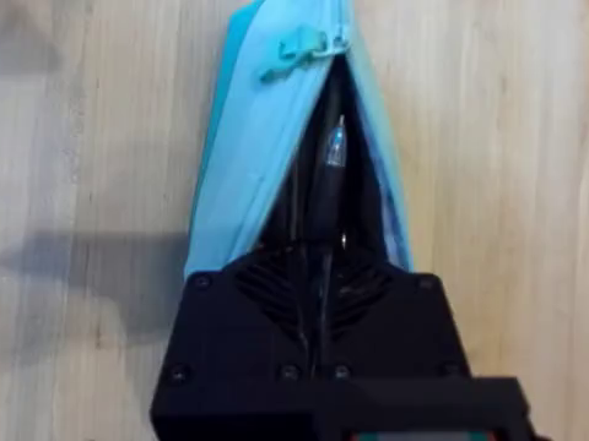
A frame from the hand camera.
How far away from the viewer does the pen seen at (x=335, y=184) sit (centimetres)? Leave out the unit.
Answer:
19.6
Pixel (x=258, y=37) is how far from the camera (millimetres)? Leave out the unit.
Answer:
229
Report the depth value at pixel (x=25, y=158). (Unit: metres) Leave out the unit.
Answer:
0.240
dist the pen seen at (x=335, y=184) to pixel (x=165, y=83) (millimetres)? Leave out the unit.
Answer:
129
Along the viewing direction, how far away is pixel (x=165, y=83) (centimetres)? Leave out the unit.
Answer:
26.0
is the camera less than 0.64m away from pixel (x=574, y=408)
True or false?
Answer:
true
